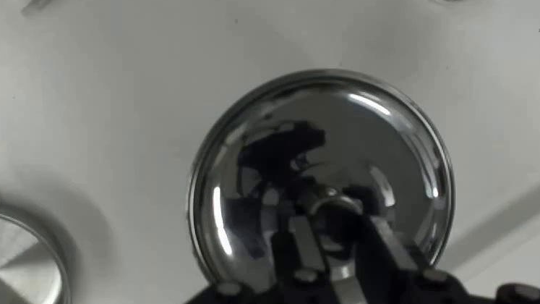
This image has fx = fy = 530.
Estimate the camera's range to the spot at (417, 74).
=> 35.0 cm
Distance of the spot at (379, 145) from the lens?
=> 18.9 cm
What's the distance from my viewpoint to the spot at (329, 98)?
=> 18.7 cm
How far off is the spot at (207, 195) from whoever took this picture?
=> 18.6 cm
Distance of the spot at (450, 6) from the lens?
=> 34.6 cm
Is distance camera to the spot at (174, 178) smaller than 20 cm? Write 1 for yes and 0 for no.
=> 0
